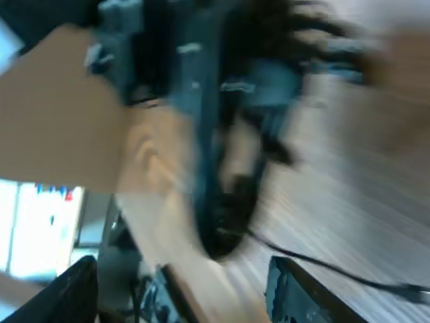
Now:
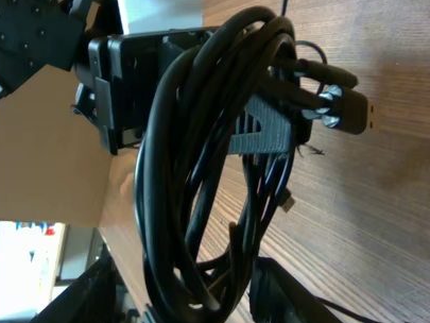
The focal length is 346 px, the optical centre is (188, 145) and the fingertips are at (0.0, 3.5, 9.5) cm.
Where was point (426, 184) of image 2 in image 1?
[428, 151]
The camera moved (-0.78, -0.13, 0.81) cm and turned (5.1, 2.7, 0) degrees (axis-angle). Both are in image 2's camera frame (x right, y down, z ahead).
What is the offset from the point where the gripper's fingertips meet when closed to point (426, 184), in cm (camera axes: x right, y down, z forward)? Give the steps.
In image 1: (428, 151)
Lens distortion: small
Without the rotation = (428, 151) rotated by (-5.1, -2.7, 0) degrees = (406, 181)
Parallax in x = 406 − 426 = -20 px
Pixels from centre = 406 − 188 = 218 px
Depth = (focal length × move right − pixels from centre × move ahead) ÷ parallax = (346 × (-0.78) − 218 × 0.81) ÷ (-20) = (-269.88 − 176.58) ÷ (-20) = -446.46 ÷ (-20) = 22.3 cm
Right of the camera ≈ 15.5 cm
Down from the camera ≈ 2.5 cm
From the fingertips = (right, down, depth) − fingertips = (15.5, 2.5, 22.3) − (0.0, 3.5, 9.5) = (15.5, -1.0, 12.8) cm
Would the fingertips close on that exact spot? no
